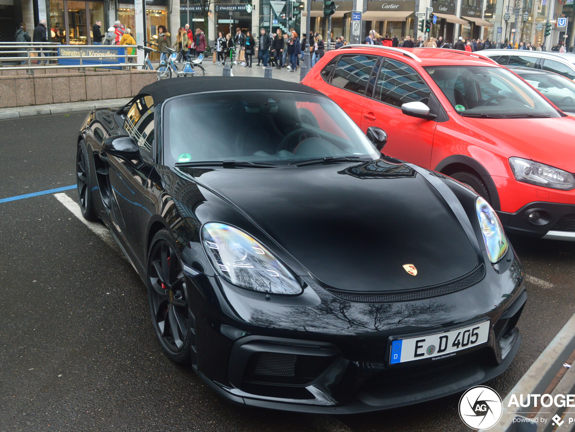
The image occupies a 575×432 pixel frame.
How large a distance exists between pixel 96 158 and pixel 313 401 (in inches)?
115

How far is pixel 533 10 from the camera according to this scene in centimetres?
6844

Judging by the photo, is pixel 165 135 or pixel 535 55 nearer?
pixel 165 135

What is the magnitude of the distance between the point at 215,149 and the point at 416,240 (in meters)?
1.34

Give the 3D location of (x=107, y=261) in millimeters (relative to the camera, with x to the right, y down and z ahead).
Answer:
(-1328, 331, 4336)

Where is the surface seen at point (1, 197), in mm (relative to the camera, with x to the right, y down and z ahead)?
(-2822, -179, 5828)

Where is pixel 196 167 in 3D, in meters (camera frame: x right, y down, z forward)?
(-0.50, -0.27, 3.24)

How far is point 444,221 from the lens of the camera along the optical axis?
2862 mm

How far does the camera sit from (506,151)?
4.51 m

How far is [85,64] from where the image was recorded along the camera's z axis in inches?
552

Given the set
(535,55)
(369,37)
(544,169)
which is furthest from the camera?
(369,37)

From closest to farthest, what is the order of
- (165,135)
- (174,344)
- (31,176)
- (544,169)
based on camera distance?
1. (174,344)
2. (165,135)
3. (544,169)
4. (31,176)

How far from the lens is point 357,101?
6.09 metres

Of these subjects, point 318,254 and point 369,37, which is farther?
point 369,37

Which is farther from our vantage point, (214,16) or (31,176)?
(214,16)

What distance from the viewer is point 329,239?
2603mm

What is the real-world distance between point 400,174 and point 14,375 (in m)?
2.24

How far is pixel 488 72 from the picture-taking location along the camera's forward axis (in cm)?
585

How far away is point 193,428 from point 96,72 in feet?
42.1

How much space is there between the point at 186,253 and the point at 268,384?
0.68m

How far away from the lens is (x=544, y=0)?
2664 inches

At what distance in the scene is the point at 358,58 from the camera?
6.42m

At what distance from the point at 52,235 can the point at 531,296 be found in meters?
3.69
